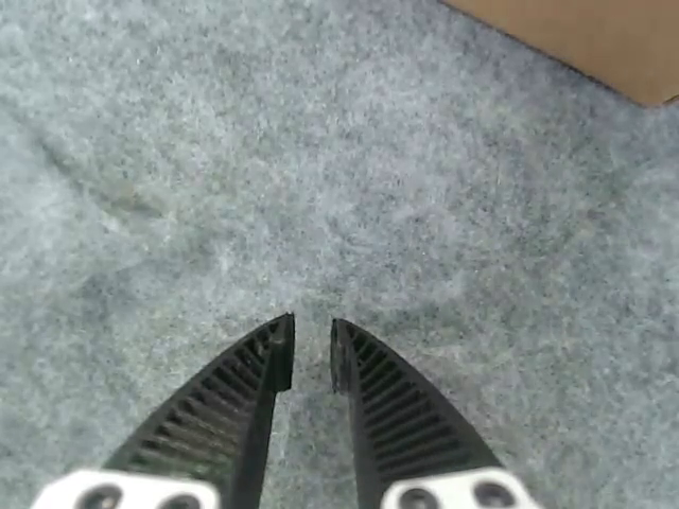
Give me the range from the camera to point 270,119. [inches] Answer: approximately 5.8 inches
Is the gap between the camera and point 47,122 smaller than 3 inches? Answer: no
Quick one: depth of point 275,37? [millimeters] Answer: approximately 149 millimeters
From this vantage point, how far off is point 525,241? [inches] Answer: approximately 6.0 inches
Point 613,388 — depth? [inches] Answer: approximately 6.0 inches
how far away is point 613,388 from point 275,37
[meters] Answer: approximately 0.153 meters
